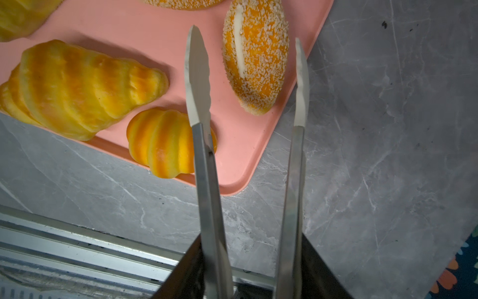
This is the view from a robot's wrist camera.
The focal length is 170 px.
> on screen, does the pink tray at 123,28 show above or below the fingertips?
above
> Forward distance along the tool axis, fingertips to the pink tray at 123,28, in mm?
143
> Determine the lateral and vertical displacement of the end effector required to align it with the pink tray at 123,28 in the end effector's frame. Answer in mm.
left by 128 and up by 109
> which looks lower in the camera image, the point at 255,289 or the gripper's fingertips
the point at 255,289
